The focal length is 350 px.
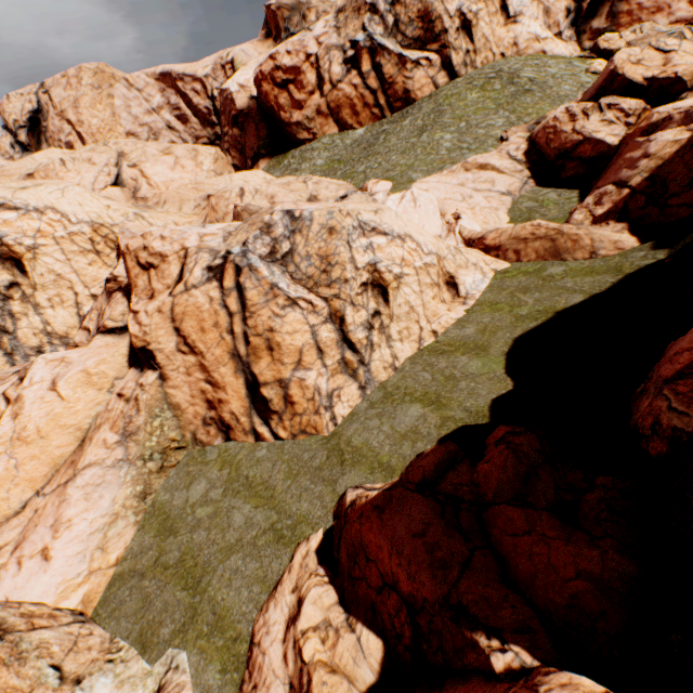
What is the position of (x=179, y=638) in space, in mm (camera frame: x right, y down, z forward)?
(-4598, 8021, 9523)

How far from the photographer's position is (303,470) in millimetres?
12547

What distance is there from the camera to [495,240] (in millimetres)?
19062

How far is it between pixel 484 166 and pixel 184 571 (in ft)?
96.9

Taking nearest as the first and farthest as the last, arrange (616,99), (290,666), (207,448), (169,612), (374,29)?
(290,666), (169,612), (207,448), (616,99), (374,29)

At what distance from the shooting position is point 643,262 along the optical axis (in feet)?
45.9

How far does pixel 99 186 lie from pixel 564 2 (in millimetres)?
66000

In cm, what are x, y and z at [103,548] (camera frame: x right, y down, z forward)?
(-864, 718, 1232)

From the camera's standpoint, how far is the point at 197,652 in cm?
905

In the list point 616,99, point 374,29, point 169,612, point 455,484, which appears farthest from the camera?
point 374,29

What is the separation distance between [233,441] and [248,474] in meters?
2.29

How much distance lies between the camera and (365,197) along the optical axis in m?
21.3

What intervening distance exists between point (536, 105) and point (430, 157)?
13.5 metres

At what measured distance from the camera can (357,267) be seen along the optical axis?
14.1 meters

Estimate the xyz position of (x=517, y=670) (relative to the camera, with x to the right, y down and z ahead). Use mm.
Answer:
(2451, 4661, 4980)

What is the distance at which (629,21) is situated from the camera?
162ft

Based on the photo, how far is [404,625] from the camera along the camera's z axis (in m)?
7.32

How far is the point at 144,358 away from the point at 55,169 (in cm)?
3673

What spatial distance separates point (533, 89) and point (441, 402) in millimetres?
41430

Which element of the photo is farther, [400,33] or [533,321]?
[400,33]

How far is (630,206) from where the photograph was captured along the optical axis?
17.2 m

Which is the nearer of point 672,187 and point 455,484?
point 455,484
